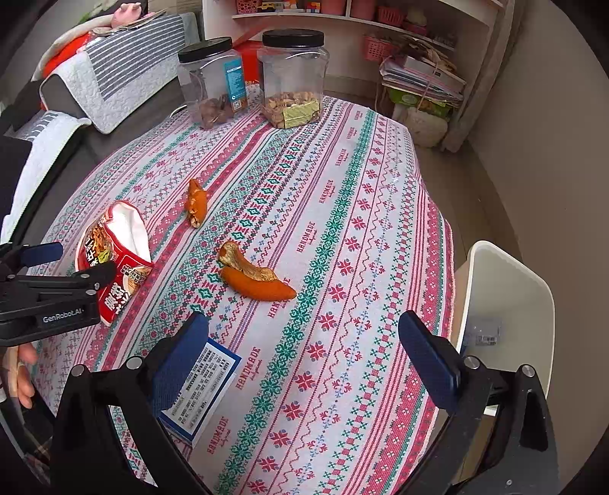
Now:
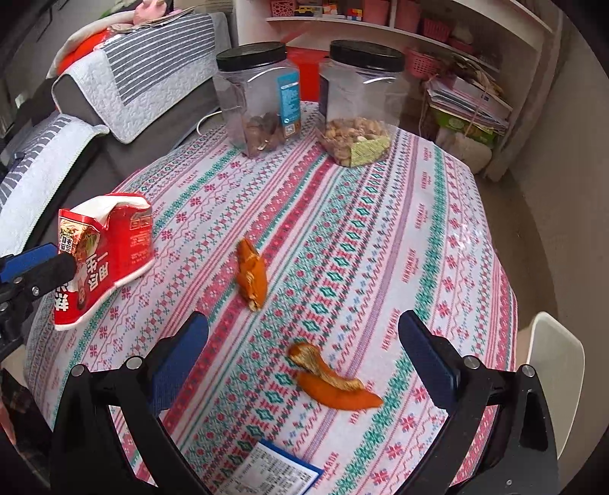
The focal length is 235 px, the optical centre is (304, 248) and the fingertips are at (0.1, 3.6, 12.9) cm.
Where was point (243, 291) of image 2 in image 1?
[189, 216]
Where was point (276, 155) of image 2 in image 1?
[225, 125]
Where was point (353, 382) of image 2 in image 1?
[267, 273]
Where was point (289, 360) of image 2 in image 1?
[219, 262]
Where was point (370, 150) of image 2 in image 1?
[301, 113]
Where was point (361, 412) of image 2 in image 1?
[279, 306]
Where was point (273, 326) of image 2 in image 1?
[208, 238]
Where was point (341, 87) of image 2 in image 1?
[273, 66]
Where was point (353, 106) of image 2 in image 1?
[285, 80]
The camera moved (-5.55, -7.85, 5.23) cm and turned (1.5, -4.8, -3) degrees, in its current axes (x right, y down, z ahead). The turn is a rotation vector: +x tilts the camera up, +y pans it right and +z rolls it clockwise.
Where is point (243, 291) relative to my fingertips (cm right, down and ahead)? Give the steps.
In image 1: (189, 216)
Lens distortion: too large to triangulate
Depth ≈ 20.0 cm
Right of the camera ≈ -5.4 cm
Down from the camera ≈ 3.8 cm
From the fingertips = (right, down, depth) - fingertips = (-5.4, 3.8, 20.0) - (0.1, 3.6, 12.9) = (-5.5, 0.2, 7.1) cm
Between the fingers? no
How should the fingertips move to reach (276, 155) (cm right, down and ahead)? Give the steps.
In image 1: (225, 125)
Lens distortion: too large to triangulate
Depth ≈ 31.7 cm
Right of the camera ≈ -4.1 cm
Down from the camera ≈ -13.4 cm
From the fingertips = (right, down, depth) - fingertips = (-4.1, -13.4, 31.7) - (0.1, 3.6, 12.9) = (-4.2, -17.0, 18.8) cm
Between the fingers? no
